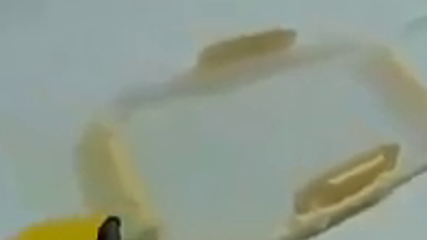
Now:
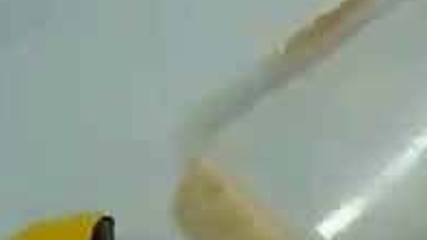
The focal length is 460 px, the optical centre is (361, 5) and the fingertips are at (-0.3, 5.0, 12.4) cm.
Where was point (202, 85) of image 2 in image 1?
[135, 81]
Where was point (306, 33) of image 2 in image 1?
[216, 57]
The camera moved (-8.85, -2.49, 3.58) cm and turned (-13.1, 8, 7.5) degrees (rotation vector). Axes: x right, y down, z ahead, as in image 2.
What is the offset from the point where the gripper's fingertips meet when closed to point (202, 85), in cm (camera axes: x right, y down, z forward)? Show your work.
Match in image 1: (135, 81)
Lens distortion: too large to triangulate
Depth by eye ≈ 18.9 cm
Right of the camera ≈ -6.9 cm
Down from the camera ≈ 3.4 cm
From the fingertips = (right, down, depth) - fingertips = (-6.9, 3.4, 18.9) - (-0.3, 5.0, 12.4) = (-6.6, -1.6, 6.5) cm
Between the fingers? no
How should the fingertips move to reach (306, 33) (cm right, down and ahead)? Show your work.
Match in image 1: (216, 57)
Lens distortion: small
With the camera's turn undone = (216, 57) rotated by (13.1, -8, -7.5) degrees = (144, -25)
Shift in x = 144 - 306 = -162 px
Pixels from centre = 144 - 361 = -217 px
Depth = (focal length * move right - pixels from centre * move ahead) / shift = (460 * (-8.85) - (-217) * 3.58) / (-162) = (-4071 - (-776.86)) / (-162) = -3294.14 / (-162) = 20.3 cm
Right of the camera = (x - centre x) * depth / focal length = (306 - 361) * 20.3 / 460 = -2.4 cm
Down from the camera = (y - centre y) * depth / focal length = (33 - 5) * 20.3 / 460 = 1.2 cm
From the fingertips = (right, down, depth) - fingertips = (-2.4, 1.2, 20.3) - (-0.3, 5.0, 12.4) = (-2.1, -3.8, 7.9) cm
Between the fingers? no
